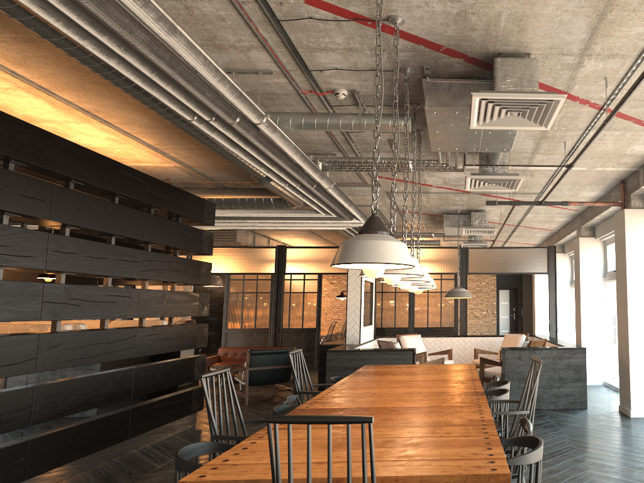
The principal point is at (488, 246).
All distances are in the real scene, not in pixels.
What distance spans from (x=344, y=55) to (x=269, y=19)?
56 cm

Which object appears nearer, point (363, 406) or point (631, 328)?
point (363, 406)

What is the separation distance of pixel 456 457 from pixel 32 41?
12.4 feet

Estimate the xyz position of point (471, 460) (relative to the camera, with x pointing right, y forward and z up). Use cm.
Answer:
(-6, 203, -83)

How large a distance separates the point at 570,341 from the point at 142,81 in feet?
34.4

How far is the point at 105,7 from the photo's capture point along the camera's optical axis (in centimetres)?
235

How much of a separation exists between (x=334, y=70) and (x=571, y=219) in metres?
7.10

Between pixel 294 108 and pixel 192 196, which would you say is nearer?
pixel 294 108

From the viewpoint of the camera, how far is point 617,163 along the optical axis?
632 cm

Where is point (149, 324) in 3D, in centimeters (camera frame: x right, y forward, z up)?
(-396, 614, -92)

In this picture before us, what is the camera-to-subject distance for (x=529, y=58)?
139 inches

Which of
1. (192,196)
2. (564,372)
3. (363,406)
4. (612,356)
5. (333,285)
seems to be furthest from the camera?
(333,285)

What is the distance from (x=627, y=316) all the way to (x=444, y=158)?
10.2 ft

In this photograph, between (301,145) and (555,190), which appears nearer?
(301,145)

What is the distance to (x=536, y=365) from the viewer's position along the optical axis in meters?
3.59

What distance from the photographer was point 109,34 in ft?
8.61

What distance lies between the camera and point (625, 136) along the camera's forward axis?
532 cm

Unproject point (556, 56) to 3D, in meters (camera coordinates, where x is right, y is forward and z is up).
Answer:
(0.47, 3.61, 1.31)

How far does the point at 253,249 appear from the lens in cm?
1128

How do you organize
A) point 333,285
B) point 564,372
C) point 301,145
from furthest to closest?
1. point 333,285
2. point 564,372
3. point 301,145

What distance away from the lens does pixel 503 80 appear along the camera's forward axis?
3.50 meters

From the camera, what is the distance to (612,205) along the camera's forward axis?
7.08 m

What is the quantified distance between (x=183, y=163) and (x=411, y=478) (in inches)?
227
